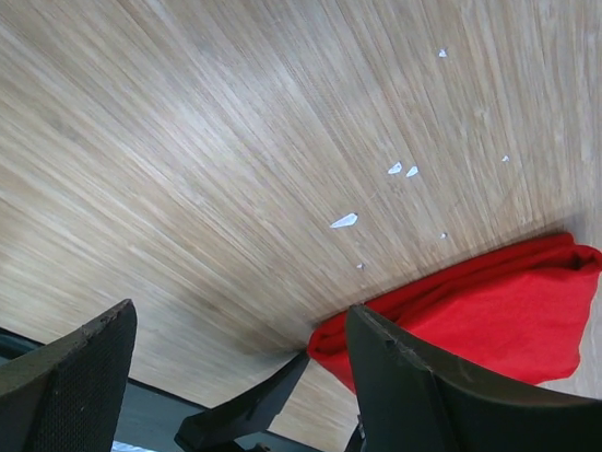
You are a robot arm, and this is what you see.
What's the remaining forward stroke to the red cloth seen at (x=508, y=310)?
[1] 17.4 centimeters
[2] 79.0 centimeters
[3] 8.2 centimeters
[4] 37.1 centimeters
[3]
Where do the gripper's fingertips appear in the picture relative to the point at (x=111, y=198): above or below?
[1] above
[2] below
[2]
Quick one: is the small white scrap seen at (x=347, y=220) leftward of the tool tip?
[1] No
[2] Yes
[1]
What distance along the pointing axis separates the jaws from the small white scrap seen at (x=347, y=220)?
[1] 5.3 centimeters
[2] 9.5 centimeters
[2]
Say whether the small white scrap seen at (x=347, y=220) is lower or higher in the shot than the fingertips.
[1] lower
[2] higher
[2]
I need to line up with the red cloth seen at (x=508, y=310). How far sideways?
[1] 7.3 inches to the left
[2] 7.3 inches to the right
[2]
